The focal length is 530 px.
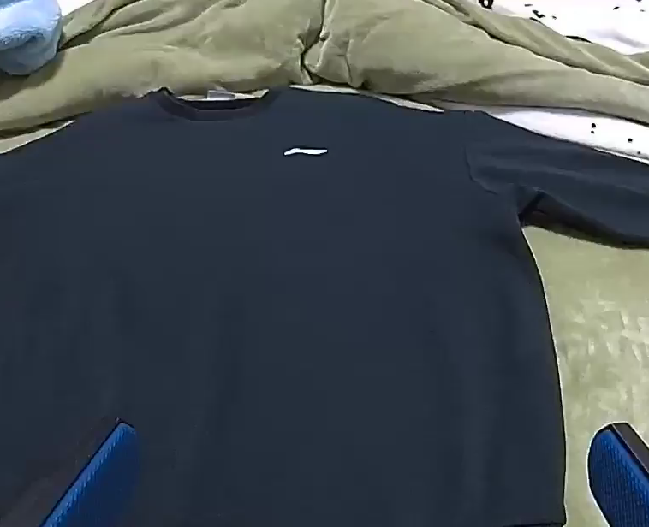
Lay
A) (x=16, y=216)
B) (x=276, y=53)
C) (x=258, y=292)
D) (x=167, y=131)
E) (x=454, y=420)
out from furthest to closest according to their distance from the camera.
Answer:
(x=276, y=53)
(x=167, y=131)
(x=16, y=216)
(x=258, y=292)
(x=454, y=420)

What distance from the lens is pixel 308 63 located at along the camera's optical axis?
0.731 m

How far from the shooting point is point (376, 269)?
1.380ft

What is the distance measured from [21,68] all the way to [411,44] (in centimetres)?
57.6

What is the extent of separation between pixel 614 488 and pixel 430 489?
0.637 feet

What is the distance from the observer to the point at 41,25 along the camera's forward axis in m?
0.624

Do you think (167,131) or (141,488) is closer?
(141,488)

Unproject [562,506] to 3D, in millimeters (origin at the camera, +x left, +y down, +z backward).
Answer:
(-126, 131, -242)

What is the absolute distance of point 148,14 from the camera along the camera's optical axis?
745 millimetres

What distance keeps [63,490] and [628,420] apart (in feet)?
1.134

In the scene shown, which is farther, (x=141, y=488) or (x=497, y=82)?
(x=497, y=82)

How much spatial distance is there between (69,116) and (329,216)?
18.20 inches

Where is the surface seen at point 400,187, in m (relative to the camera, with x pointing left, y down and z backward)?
(-0.074, -0.075, -0.514)

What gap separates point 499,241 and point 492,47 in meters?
0.356

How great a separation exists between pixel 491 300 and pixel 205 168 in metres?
0.329

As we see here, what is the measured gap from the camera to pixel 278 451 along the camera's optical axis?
11.62 inches

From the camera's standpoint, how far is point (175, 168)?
0.551 metres

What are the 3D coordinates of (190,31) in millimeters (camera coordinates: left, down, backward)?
(208, -352, -731)

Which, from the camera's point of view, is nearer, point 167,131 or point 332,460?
point 332,460

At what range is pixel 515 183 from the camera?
0.514m

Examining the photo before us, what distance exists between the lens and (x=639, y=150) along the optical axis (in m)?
0.599

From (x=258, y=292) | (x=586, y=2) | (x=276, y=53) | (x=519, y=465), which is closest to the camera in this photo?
(x=519, y=465)

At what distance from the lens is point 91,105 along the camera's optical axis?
68.3 centimetres
